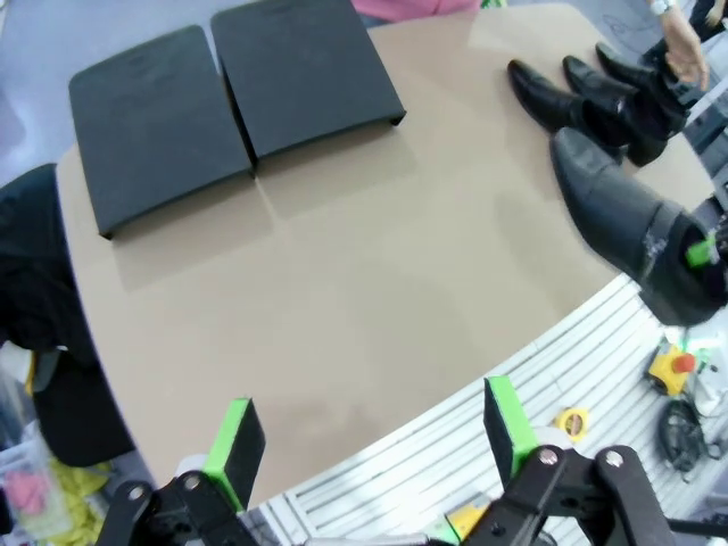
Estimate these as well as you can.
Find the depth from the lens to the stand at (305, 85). 19.9 inches
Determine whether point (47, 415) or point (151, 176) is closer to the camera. point (151, 176)
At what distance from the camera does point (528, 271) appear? 22.1 inches
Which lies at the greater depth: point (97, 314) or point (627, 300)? point (627, 300)
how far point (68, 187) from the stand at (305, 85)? 15.3 inches
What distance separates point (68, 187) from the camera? 19.8 inches
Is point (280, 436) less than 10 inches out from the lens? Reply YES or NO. NO
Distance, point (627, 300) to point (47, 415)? 56.2 inches
